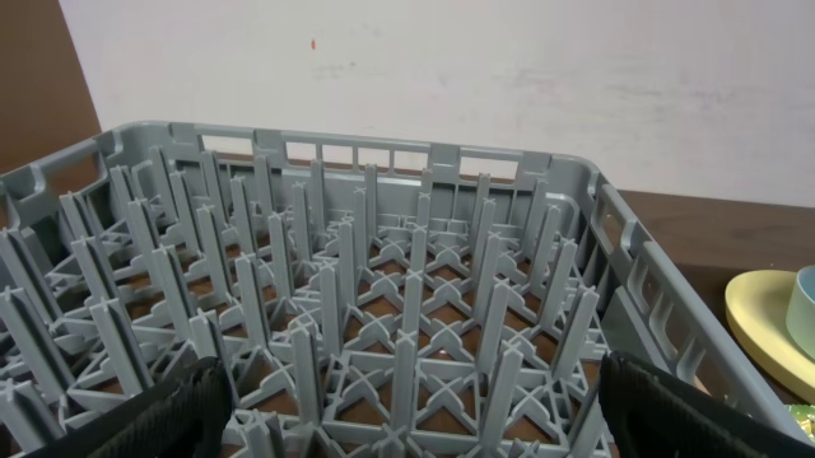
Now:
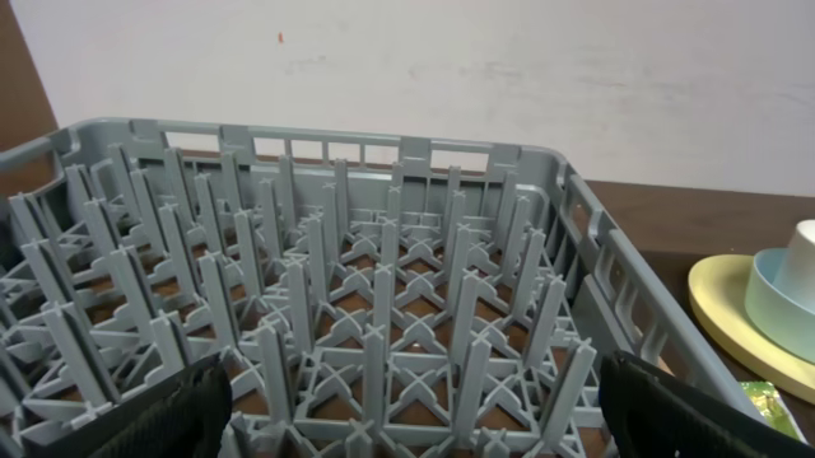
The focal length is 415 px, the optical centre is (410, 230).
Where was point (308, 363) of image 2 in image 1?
[336, 365]
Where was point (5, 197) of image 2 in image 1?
[56, 196]
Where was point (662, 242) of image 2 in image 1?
[700, 256]
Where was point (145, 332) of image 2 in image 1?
[181, 329]
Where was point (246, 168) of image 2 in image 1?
[278, 172]
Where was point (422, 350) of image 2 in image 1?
[448, 357]
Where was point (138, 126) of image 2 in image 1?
[176, 129]
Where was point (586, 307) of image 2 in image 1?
[618, 319]
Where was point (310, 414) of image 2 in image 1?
[337, 416]
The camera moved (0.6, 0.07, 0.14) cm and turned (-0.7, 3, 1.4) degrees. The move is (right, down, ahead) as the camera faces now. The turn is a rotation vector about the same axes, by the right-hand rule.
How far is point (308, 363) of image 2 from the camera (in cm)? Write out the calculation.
In image 1: (336, 365)
Lens distortion: small
Corrected for the turn = (336, 365) rotated by (0.7, -3, -1.4) degrees = (317, 363)
Shift in x = 317 - 308 = 9 px, too small to triangulate
Depth by eye ≈ 28.5 cm
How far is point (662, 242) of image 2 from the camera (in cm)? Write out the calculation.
In image 1: (700, 256)
Lens distortion: small
Corrected for the turn = (700, 256) rotated by (0.7, -3, -1.4) degrees = (669, 244)
Shift in x = 669 - 662 = 7 px, too small to triangulate
Depth by eye ≈ 47.5 cm
